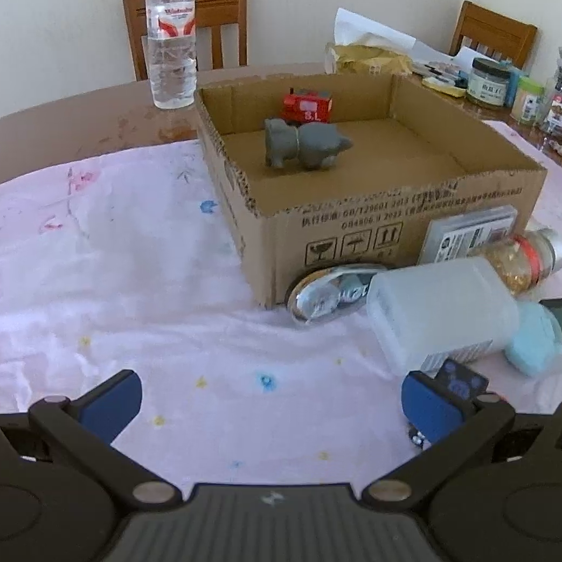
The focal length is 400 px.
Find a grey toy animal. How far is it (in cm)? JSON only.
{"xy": [317, 144], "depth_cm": 32.6}
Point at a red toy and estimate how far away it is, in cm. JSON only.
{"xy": [304, 105], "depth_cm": 38.5}
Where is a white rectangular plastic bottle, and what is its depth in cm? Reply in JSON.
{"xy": [433, 312], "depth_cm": 21.3}
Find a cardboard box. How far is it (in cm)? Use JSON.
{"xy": [421, 161], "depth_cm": 37.1}
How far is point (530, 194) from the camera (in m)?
0.27
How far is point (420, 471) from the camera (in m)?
0.06
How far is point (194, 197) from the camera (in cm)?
34.8
